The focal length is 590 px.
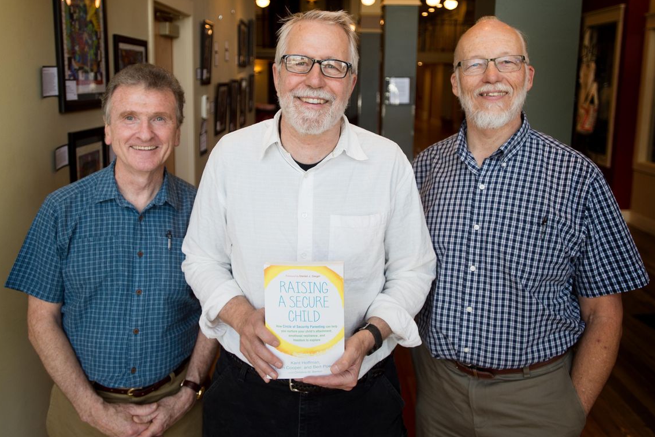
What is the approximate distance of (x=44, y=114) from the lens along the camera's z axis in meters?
2.25

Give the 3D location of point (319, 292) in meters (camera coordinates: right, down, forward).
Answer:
(-0.02, 0.17, 1.36)

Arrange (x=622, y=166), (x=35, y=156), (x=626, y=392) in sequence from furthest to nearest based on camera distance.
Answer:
(x=622, y=166), (x=626, y=392), (x=35, y=156)

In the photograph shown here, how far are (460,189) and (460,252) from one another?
21cm

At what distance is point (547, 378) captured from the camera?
1.78 meters

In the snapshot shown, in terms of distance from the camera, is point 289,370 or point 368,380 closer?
point 289,370

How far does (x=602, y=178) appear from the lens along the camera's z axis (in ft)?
5.78

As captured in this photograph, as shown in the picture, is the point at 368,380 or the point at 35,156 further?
the point at 35,156

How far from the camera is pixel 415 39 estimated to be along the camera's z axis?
666 centimetres

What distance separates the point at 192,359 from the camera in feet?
6.12

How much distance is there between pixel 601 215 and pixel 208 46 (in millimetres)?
4539

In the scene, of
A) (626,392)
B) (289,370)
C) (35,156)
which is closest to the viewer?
(289,370)

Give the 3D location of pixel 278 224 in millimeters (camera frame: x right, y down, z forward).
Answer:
(-133, 16, 1576)

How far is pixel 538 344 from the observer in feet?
5.78

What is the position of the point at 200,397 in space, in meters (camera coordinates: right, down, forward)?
(-0.40, 0.57, 1.87)

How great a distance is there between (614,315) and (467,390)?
516 millimetres

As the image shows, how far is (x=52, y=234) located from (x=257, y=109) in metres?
10.9

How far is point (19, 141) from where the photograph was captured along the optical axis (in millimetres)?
2051

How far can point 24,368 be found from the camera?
214cm

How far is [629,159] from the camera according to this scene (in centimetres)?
787

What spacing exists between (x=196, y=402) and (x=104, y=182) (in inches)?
29.5

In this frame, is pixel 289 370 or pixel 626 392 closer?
pixel 289 370

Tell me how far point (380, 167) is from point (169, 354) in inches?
33.7
